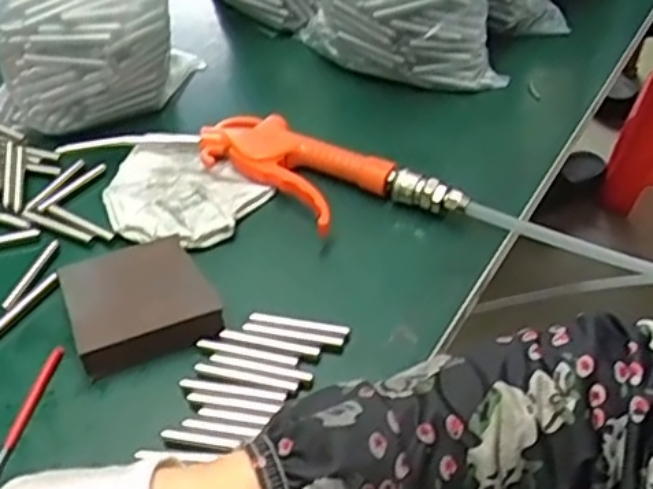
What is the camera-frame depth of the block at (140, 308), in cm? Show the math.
Opposite edges: (72, 336), (214, 288)
Actual size across the line of sight ~ 8.6 cm
Size in the image = sqrt((214 - 72)**2 + (336 - 288)**2) = 150 px
Focal length ~ 770 px
Depth = focal length * actual size / size in the image = 770 * 8.6 / 150 = 44.1 cm
